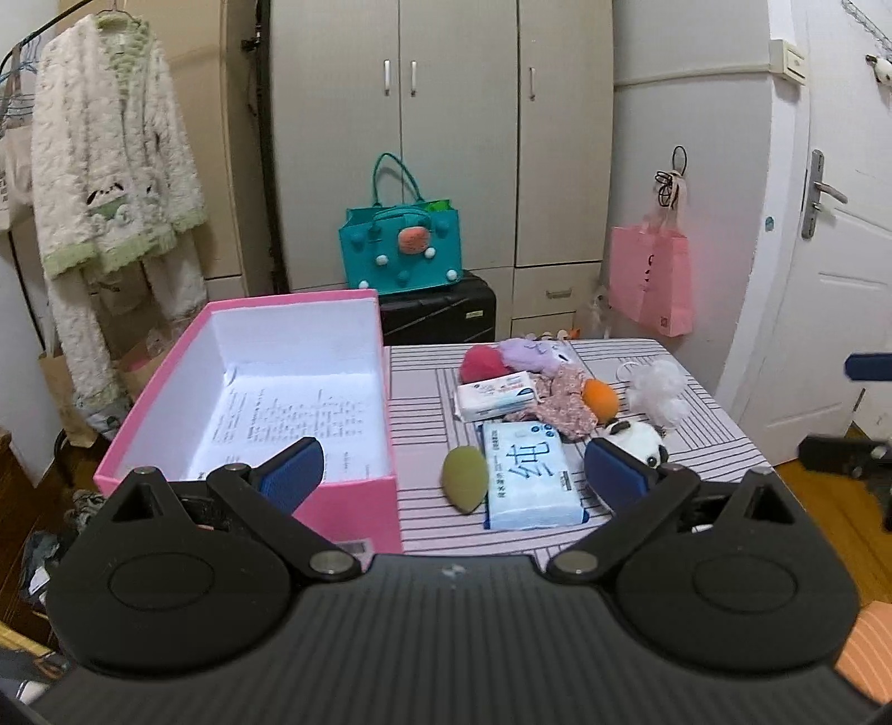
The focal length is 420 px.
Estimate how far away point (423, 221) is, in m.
0.979
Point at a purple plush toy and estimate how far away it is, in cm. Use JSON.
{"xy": [534, 356], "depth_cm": 46.7}
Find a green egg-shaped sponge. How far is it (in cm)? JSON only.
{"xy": [463, 479], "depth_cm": 32.2}
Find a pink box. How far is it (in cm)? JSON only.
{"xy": [261, 373], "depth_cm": 47.3}
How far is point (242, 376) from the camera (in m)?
0.469
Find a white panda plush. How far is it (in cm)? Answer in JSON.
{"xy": [639, 439], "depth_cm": 29.9}
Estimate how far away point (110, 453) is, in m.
0.207
